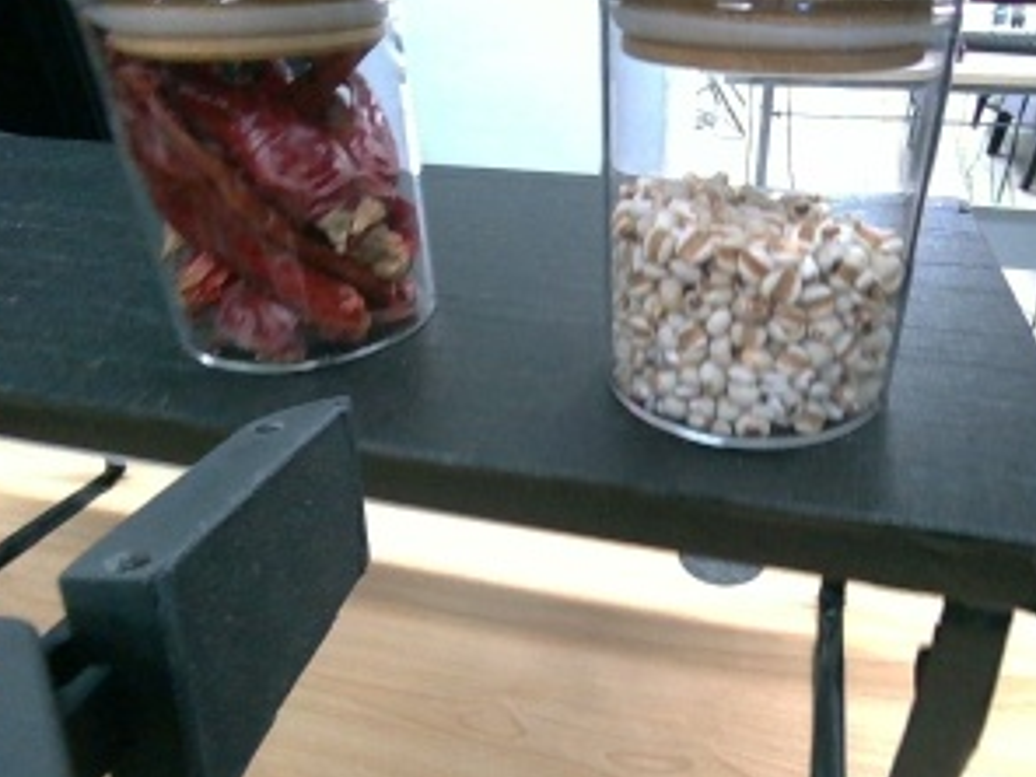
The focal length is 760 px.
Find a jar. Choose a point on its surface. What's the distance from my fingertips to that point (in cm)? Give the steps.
Where the fingertips would meet: pixel (692, 433), depth ≈ 11.2 cm
Jar: pixel (250, 64), depth ≈ 14.5 cm
Forward = object depth - fingertip depth = 14.5 - 11.2 = 3.3 cm
Right of the fingertips ≈ -8.2 cm
Down from the fingertips ≈ -6.9 cm
Straight-line distance = sqrt(forward^2 + right^2 + down^2) = sqrt(3.3^2 + (-8.2)^2 + (-6.9)^2) = 11.2 cm
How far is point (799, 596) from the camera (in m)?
0.369
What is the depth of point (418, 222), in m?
0.175
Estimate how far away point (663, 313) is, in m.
0.136
